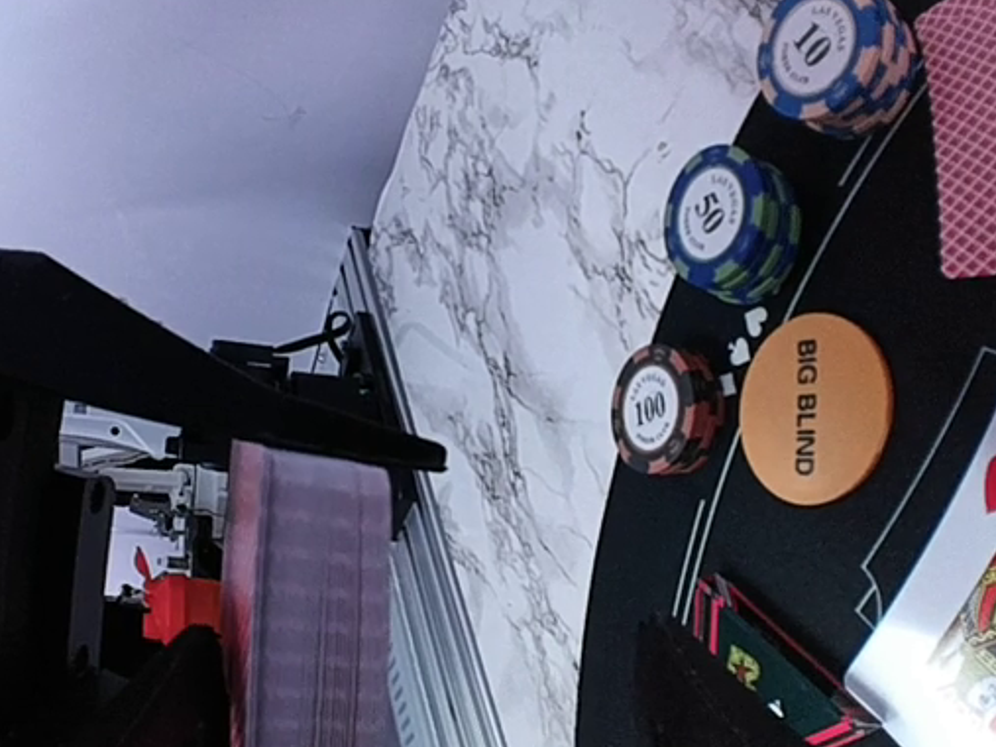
| alignment offset from the gripper's centerline to the orange disc | 9.8 cm right and 0.4 cm up |
